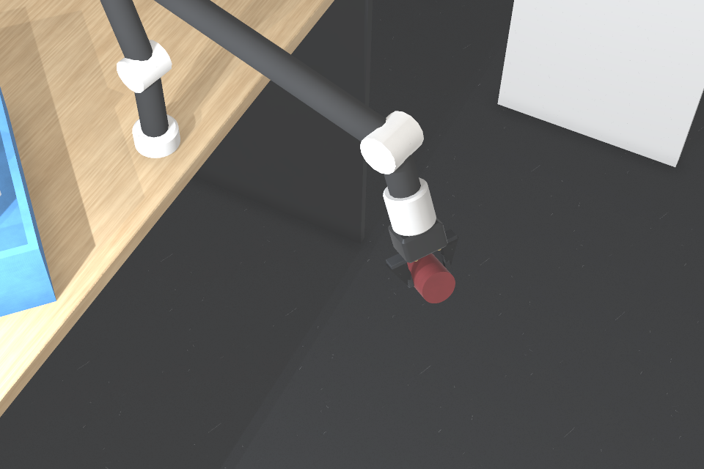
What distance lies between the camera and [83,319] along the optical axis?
259.3cm

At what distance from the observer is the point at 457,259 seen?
2717 mm

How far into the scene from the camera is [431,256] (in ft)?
4.95

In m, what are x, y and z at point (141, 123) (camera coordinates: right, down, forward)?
(-0.318, -0.168, 1.705)

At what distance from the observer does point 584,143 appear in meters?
2.96

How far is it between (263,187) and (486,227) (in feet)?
1.83

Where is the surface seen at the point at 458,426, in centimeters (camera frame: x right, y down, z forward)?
(23.1, 41.5, 243.4)

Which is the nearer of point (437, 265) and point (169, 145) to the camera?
point (437, 265)

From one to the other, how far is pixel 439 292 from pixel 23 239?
614 millimetres

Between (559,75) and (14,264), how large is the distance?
5.751 feet

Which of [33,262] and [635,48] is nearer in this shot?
[33,262]

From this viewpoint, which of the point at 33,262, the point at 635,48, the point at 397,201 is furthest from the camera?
the point at 635,48

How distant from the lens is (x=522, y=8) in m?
2.77

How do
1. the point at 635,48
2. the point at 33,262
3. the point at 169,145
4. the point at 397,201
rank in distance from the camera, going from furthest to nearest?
the point at 635,48 → the point at 169,145 → the point at 33,262 → the point at 397,201

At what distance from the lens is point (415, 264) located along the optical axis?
1.50 m

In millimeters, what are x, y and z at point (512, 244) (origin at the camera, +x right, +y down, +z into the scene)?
(391, 24, 2748)

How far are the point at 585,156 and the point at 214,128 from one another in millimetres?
1419

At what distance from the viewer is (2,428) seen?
2.42 meters

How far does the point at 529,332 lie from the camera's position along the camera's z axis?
2588 millimetres

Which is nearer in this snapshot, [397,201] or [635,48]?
[397,201]

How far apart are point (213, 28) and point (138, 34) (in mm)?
197

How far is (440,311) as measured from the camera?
2.62 m

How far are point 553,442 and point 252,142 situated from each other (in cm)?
97.2
